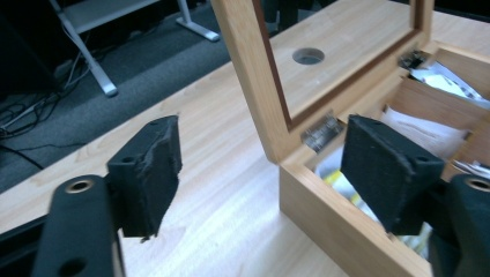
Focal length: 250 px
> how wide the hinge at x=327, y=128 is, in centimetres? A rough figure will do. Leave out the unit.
2
